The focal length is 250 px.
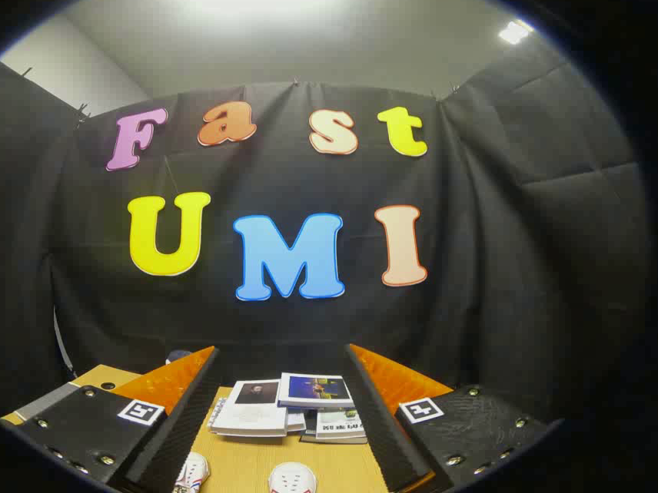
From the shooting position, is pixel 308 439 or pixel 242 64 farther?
pixel 242 64

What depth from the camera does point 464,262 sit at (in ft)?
2.68

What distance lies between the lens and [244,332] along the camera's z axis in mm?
745

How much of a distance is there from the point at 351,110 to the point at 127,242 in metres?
1.08

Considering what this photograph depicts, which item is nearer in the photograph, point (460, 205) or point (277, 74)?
point (460, 205)

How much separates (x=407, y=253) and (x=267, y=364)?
2.107 ft

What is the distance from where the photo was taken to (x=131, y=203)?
2.451 feet

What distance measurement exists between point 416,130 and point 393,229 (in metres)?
0.51

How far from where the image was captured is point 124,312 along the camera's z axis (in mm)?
690

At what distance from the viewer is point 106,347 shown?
2.130 feet

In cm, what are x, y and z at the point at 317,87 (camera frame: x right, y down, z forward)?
(-0.9, -80.8, 90.8)

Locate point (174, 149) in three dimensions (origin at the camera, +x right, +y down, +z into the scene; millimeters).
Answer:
(-599, -460, 801)

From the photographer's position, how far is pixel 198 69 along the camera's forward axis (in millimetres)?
1398

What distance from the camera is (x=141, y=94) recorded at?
1373 mm

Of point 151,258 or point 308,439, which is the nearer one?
point 308,439

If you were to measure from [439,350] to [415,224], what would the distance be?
53.3 centimetres

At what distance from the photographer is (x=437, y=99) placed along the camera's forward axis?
0.93m

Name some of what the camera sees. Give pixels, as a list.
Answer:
- black cloth booth wall (522,272)
